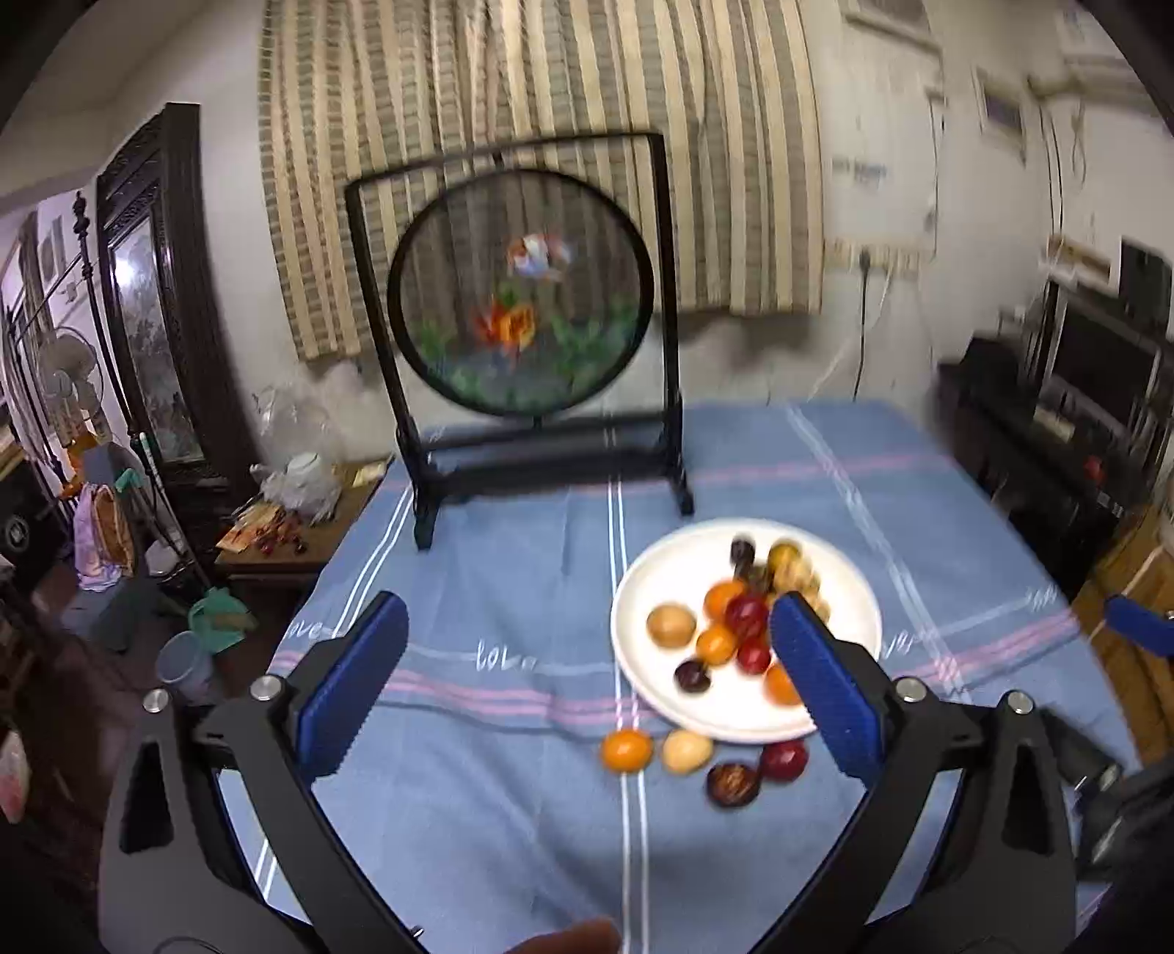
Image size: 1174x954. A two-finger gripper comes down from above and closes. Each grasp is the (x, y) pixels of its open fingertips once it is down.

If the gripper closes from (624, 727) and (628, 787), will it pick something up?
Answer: Yes

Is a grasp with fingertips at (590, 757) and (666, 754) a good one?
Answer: No

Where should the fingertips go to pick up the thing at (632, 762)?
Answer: [[614, 715], [642, 800]]

